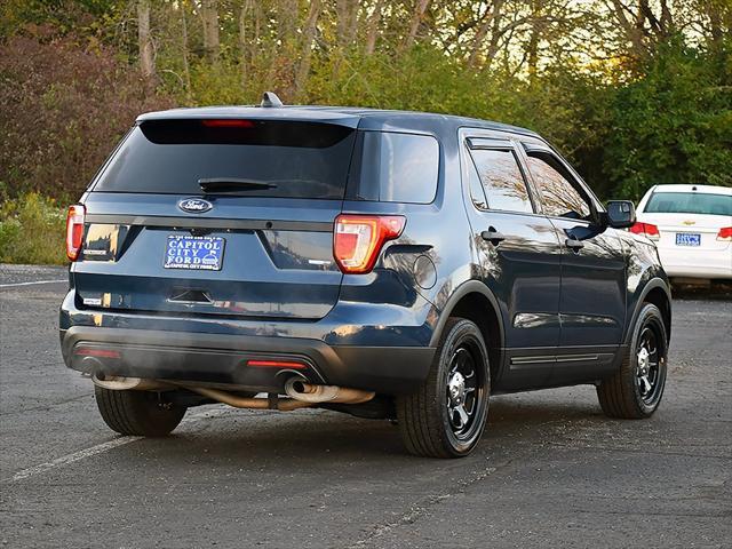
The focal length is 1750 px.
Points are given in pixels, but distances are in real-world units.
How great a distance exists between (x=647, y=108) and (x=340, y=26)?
768cm

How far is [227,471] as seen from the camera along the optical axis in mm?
8297

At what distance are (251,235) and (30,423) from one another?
97.8 inches

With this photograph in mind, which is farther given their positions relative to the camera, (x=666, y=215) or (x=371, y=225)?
(x=666, y=215)

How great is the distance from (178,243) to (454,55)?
34.2m

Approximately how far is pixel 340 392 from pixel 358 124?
130cm

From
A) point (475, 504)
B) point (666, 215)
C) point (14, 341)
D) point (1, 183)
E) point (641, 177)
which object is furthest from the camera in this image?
point (641, 177)

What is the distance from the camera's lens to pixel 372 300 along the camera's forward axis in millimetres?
8164

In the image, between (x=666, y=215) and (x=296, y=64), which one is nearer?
(x=666, y=215)

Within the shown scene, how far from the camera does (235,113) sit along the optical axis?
8.55 metres

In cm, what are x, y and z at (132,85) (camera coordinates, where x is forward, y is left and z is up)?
(3725, 497, 402)

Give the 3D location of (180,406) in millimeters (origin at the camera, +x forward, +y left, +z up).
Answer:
(9492, 1006, -715)

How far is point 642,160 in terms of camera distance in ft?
132

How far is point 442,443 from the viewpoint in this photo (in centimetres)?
862

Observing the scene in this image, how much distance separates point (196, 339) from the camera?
816cm

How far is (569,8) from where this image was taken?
44.8 m

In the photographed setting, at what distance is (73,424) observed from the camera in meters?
9.97

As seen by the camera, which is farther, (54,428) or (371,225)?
(54,428)

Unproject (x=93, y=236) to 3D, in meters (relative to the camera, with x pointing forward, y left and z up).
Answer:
(8.61, 1.34, 0.19)

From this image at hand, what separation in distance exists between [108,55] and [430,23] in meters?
11.0

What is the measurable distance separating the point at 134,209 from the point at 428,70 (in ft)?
107

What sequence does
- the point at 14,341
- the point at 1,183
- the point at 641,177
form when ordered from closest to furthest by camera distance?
the point at 14,341 → the point at 1,183 → the point at 641,177

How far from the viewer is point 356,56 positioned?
40.4 m
